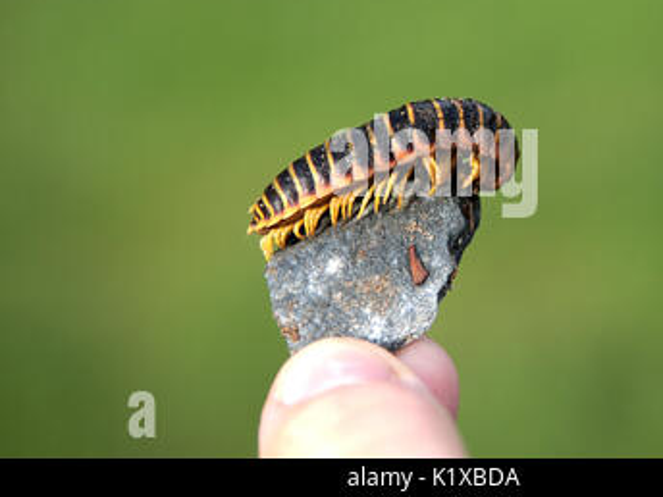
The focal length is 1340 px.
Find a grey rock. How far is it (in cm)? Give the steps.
Position in the image: (372, 274)
Endpoints: (276, 318), (478, 222)
Apparent size = √((478 − 276)² + (318 − 222)²) = 224 px
True size ≈ 2.4 cm
Depth = focal length × true size / apparent size = 1340 × 2.4 / 224 = 14.4 cm
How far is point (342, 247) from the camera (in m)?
0.143
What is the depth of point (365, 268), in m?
0.143
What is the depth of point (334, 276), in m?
0.143
